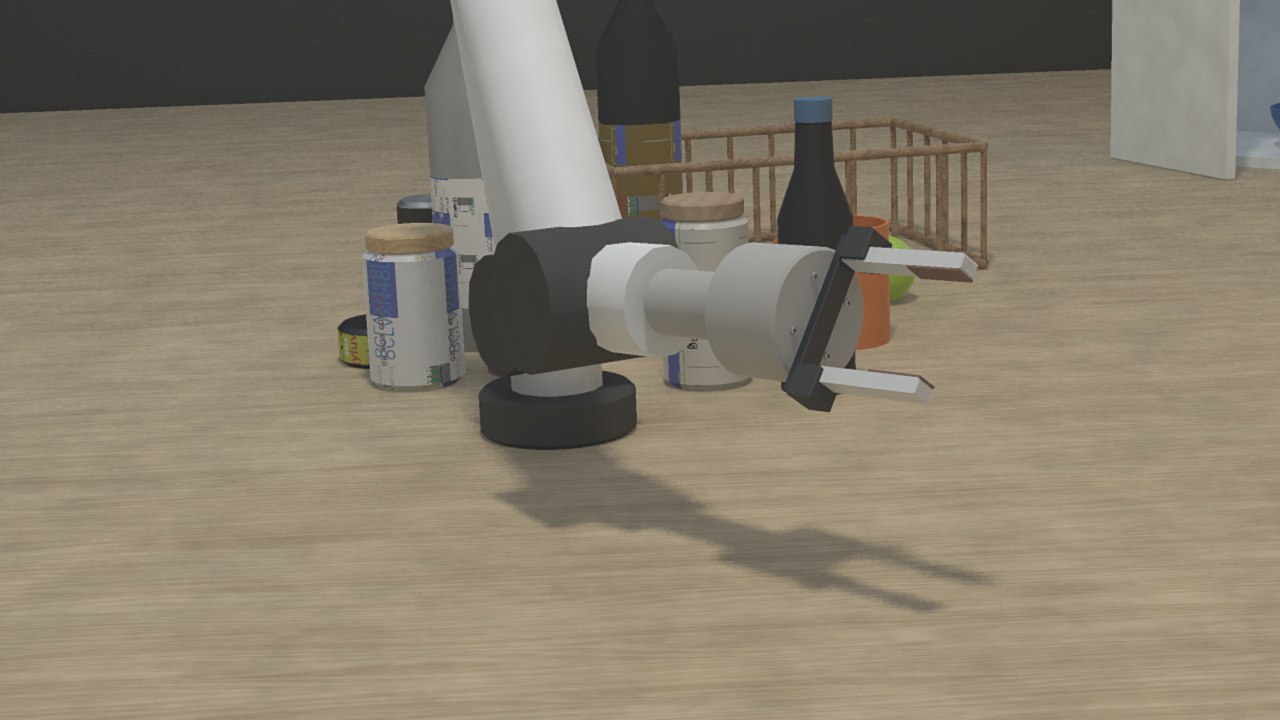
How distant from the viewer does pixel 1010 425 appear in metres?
1.506

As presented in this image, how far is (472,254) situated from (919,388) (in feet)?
2.544

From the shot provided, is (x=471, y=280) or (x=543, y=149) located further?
(x=471, y=280)

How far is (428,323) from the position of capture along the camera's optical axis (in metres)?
1.667

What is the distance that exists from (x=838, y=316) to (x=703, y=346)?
46.1 cm

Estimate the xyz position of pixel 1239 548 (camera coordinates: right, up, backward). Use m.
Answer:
(0.355, -0.112, -1.213)

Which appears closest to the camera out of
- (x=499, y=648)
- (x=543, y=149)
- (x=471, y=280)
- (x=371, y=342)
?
(x=499, y=648)

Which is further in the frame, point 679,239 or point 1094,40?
point 1094,40

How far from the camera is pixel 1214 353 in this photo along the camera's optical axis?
1.705 meters

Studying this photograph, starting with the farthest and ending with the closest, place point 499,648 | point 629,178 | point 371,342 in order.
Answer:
point 629,178
point 371,342
point 499,648

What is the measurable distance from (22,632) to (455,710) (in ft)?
0.951

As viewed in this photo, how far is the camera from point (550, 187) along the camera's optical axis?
1.320m

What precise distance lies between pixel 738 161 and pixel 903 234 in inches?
14.38

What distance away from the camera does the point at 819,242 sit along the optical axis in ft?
5.204

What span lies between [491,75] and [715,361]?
347mm

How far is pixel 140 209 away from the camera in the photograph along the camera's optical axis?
2773mm

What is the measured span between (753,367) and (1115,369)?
1.932 ft

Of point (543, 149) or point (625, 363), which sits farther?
point (625, 363)

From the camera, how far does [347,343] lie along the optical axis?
1771 mm

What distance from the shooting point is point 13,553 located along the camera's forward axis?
4.249 ft

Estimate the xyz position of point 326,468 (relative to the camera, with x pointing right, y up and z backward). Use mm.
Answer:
(-224, -78, -1462)

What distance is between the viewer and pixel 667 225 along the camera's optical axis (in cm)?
162.7

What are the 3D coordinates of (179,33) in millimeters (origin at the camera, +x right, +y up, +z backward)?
(-941, 667, -4181)
